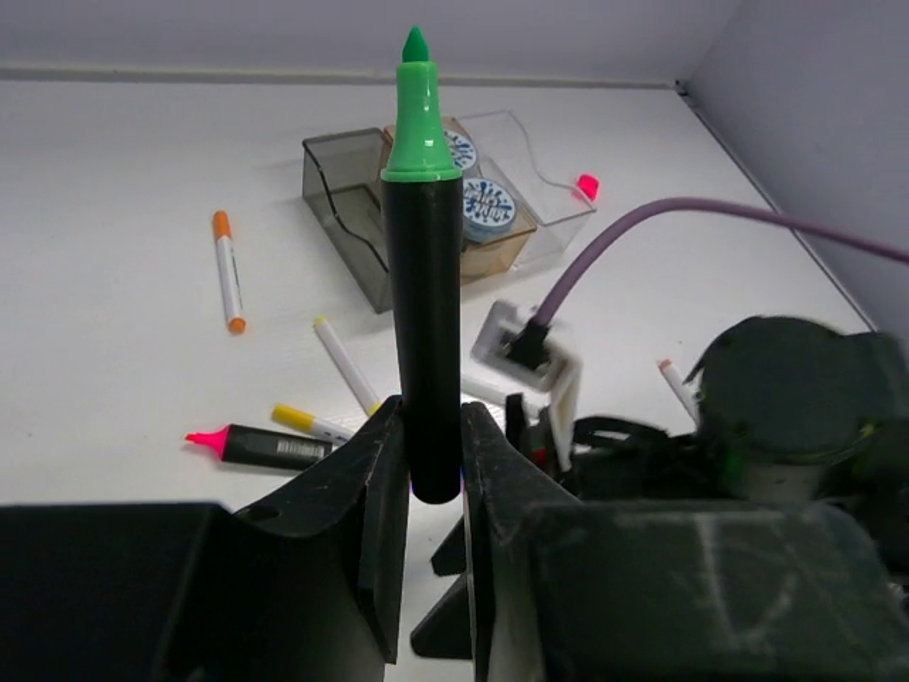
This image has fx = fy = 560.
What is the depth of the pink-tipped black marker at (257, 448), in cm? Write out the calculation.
Real size ~ 2.5 cm
Edge pixels: (256, 465), (260, 429)
Size in the image = sqrt((260 - 256)**2 + (465 - 429)**2) = 36 px
Distance from the camera = focal length * real size / size in the image = 560 * 2.5 / 36 = 38.9 cm
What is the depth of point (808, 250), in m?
0.75
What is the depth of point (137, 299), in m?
0.43
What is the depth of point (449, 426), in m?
0.13
